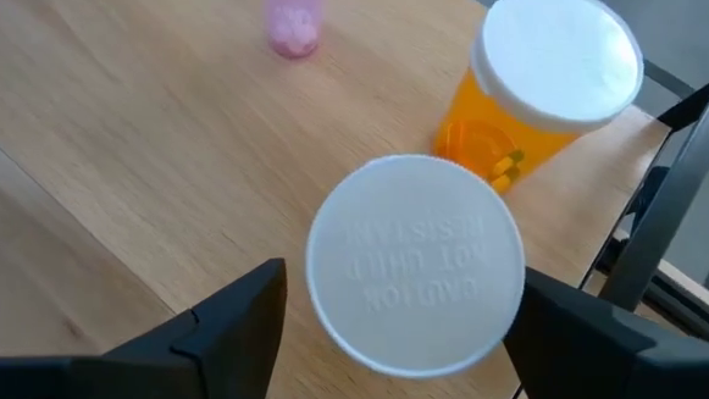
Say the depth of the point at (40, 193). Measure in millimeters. 289mm
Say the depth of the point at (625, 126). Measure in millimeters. 175mm
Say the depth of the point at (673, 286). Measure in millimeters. 289mm
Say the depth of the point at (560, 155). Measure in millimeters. 167mm
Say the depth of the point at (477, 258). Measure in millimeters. 77mm
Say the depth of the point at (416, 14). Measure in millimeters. 191mm
